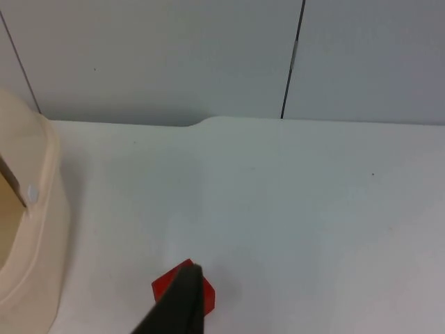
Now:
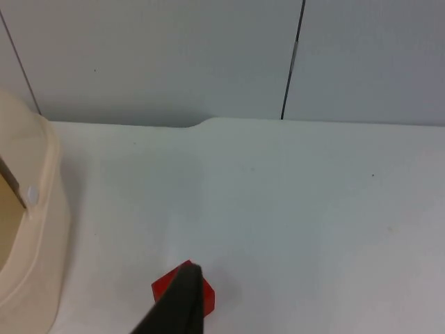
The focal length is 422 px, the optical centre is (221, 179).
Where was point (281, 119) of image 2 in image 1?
[281, 118]
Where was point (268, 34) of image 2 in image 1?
[268, 33]
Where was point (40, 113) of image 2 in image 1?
[40, 112]
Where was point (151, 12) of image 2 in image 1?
[151, 11]
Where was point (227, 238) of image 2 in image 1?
[227, 237]
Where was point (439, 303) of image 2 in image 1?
[439, 302]
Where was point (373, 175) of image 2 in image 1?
[372, 174]
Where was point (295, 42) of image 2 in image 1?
[295, 41]
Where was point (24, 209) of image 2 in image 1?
[24, 208]
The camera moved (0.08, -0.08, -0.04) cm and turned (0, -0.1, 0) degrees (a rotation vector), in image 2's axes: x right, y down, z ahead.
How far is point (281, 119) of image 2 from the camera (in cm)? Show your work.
Same point in image 1: (281, 118)
Lens distortion: small
Corrected for the turn = (281, 118) rotated by (0, 0.1, 0) degrees = (282, 118)
Parallax in x = 282 − 281 = 1 px, too small to triangulate
Depth by eye ≈ 68.4 cm
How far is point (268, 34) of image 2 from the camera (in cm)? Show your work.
Same point in image 1: (268, 33)
Lens distortion: small
Corrected for the turn = (268, 33) rotated by (0, 0.1, 0) degrees = (269, 33)
Parallax in x = 269 − 268 = 1 px, too small to triangulate
Depth by eye ≈ 55.7 cm
